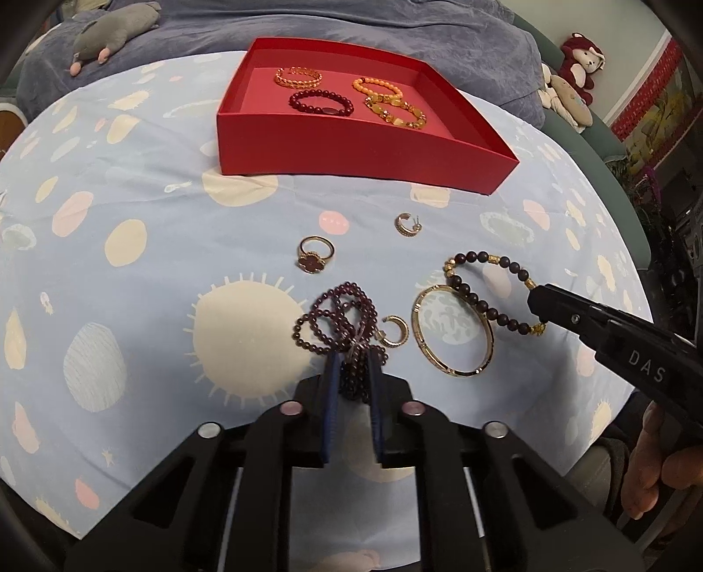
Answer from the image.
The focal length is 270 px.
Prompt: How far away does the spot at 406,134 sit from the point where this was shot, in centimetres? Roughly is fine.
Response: about 16 cm

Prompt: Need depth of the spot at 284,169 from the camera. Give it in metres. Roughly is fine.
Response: about 0.17 m

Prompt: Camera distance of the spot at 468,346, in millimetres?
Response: about 153 mm

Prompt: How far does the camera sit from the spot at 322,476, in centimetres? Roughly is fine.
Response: about 10 cm

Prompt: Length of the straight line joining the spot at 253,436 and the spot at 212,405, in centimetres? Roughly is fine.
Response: about 6 cm

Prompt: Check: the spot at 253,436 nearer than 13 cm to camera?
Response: yes

